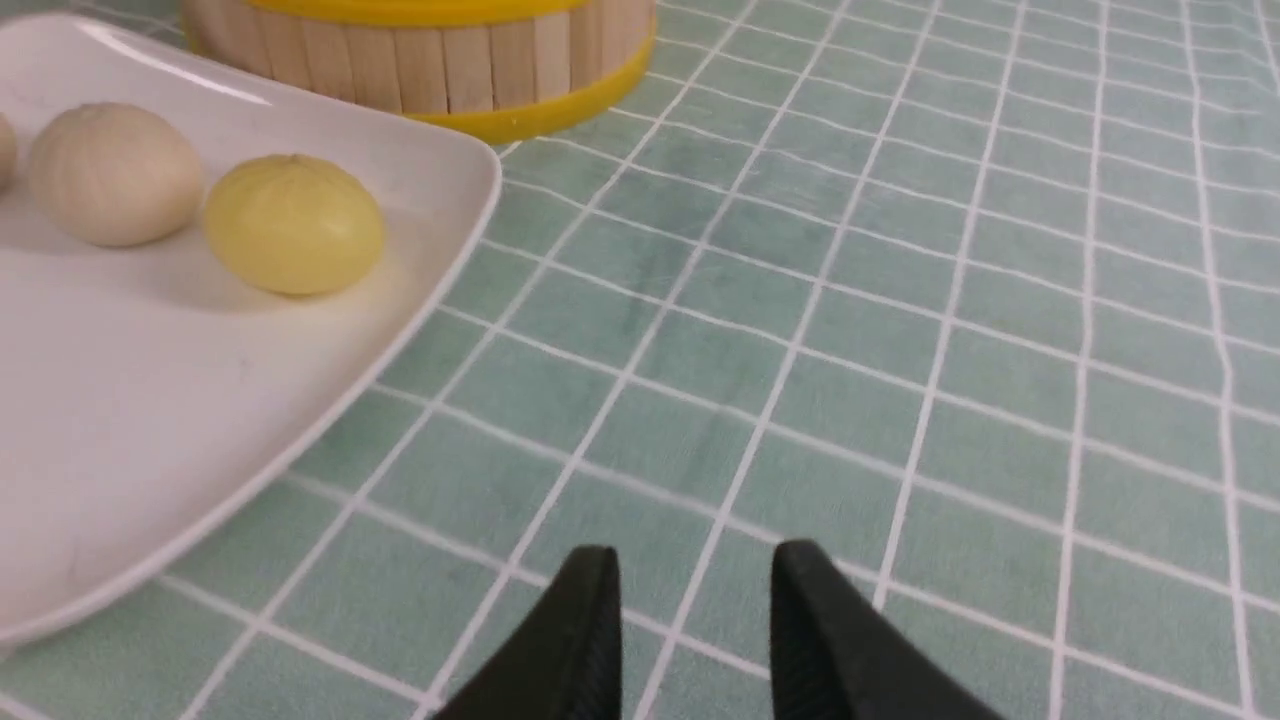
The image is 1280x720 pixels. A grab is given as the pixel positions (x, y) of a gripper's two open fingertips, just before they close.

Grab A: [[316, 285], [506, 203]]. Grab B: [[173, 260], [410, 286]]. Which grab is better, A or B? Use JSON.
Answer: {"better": "B", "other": "finger_hits_object"}

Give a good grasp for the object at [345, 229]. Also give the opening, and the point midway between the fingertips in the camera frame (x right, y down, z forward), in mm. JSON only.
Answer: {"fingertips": [[157, 275], [436, 229]], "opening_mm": 89, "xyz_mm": [-120, -42, 307]}

